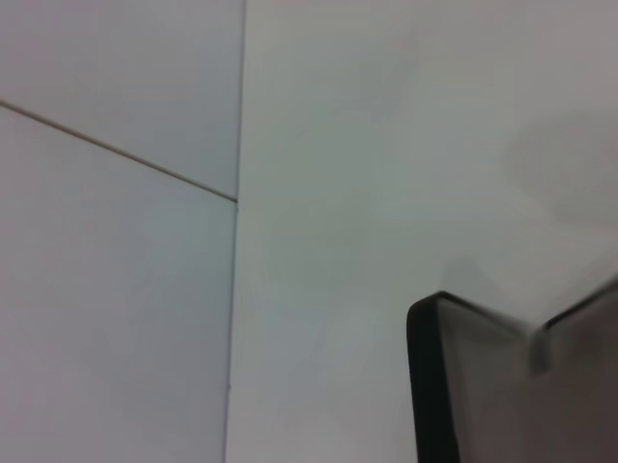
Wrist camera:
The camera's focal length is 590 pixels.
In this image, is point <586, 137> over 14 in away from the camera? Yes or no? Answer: no
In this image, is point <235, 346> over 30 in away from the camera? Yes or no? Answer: no
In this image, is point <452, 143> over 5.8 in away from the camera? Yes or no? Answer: yes
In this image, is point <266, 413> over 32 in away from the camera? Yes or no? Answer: no
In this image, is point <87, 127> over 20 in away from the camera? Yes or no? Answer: no
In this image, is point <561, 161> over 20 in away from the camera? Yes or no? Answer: no
